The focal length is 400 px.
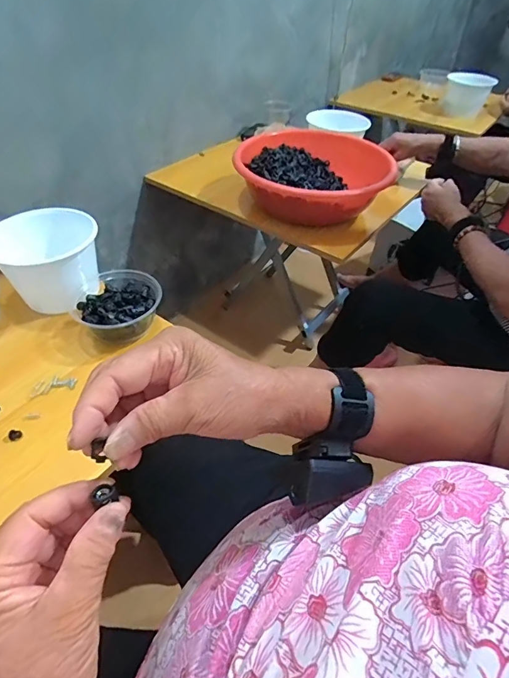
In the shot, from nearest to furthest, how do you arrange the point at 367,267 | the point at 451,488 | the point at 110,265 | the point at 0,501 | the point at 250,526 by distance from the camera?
1. the point at 451,488
2. the point at 250,526
3. the point at 0,501
4. the point at 110,265
5. the point at 367,267

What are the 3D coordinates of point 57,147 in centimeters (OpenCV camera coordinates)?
(-41.1, -40.0, 84.0)

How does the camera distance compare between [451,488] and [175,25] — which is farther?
[175,25]

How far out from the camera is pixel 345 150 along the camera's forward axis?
37.93 inches

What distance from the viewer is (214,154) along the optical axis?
1.24 m

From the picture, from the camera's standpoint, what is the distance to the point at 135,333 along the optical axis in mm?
605

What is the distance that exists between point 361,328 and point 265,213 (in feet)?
1.11

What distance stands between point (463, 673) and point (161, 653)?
8.19 inches

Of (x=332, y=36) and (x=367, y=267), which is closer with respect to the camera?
(x=332, y=36)

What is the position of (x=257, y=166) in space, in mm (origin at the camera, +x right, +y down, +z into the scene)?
(6, -373, 869)

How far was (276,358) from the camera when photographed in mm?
1314

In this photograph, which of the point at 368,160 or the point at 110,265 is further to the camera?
the point at 110,265

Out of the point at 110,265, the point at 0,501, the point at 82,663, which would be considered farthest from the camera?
the point at 110,265

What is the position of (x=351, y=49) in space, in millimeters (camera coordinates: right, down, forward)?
(330, -983, 1374)

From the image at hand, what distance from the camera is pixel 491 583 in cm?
16.9

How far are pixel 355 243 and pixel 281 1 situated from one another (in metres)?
0.81

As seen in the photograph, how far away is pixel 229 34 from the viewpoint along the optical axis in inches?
43.92

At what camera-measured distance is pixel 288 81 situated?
4.388 feet

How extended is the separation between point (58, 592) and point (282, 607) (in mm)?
124

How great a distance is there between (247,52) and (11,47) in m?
0.71

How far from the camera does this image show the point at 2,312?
2.060 feet

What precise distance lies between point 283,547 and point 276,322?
45.23 inches

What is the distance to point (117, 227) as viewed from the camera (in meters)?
1.03
